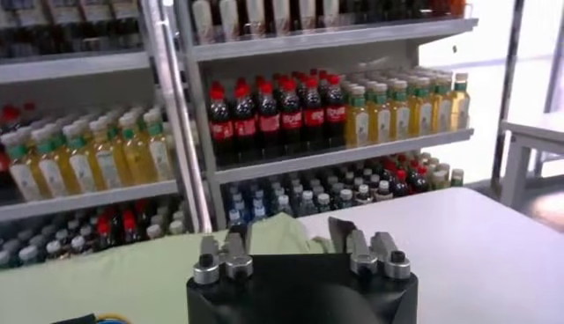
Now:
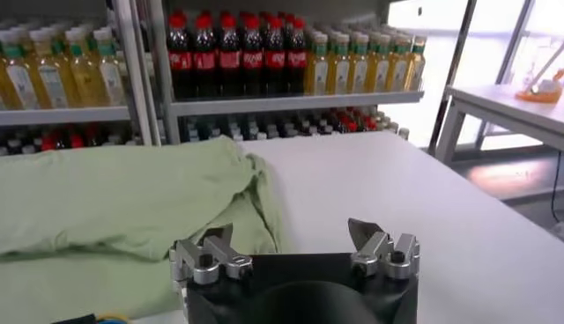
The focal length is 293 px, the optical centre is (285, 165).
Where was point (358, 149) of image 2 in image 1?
[433, 214]
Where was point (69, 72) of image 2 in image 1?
[122, 154]
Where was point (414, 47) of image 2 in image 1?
[456, 85]
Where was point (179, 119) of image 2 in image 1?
[222, 186]
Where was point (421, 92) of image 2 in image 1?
[471, 130]
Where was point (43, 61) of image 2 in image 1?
[100, 147]
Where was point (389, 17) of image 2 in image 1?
[420, 58]
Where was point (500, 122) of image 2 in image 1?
out of view
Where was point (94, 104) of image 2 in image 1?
[144, 181]
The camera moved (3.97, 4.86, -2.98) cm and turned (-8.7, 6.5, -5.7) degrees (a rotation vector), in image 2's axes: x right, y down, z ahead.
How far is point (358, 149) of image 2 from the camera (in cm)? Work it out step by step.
Match in image 1: (433, 214)
Lens distortion: small
Without the rotation = (433, 214) rotated by (8.7, -6.5, 5.7) degrees = (388, 180)
Parallax in y = 180 - 149 = 31 px
Pixels from centre = 180 - 165 = 15 px
Depth = (focal length * move down - pixels from centre * move ahead) / parallax = (293 * 4.86 - 15 * (-2.98)) / 31 = (1423.98 - (-44.7)) / 31 = 1468.68 / 31 = 47.4 cm
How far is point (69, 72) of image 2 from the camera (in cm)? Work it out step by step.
Match in image 1: (122, 154)
Lens distortion: small
Without the rotation = (122, 154) rotated by (8.7, -6.5, 5.7) degrees = (75, 87)
Parallax in y = 87 - 72 = 15 px
Pixels from centre = 87 - 165 = -78 px
Depth = (focal length * move down - pixels from centre * move ahead) / parallax = (293 * 4.86 - (-78) * (-2.98)) / 15 = (1423.98 - 232.44) / 15 = 1191.54 / 15 = 79.4 cm
